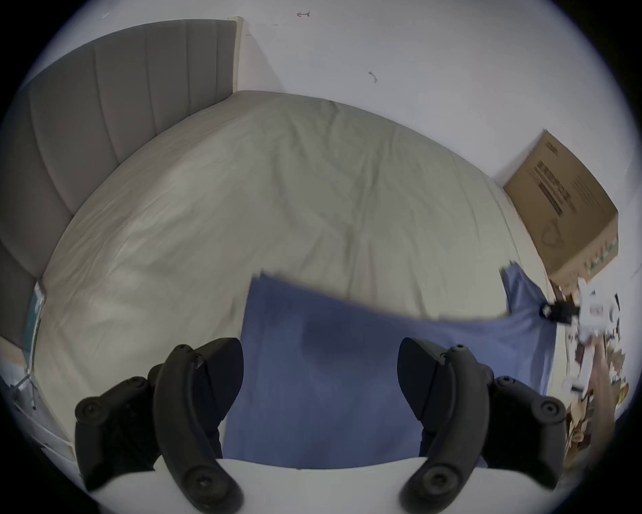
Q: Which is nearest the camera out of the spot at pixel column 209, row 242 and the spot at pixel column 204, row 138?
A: The spot at pixel column 209, row 242.
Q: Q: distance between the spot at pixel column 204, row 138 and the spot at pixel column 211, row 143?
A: 0.042 metres.
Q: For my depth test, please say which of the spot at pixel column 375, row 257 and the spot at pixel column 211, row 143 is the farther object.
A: The spot at pixel column 211, row 143.
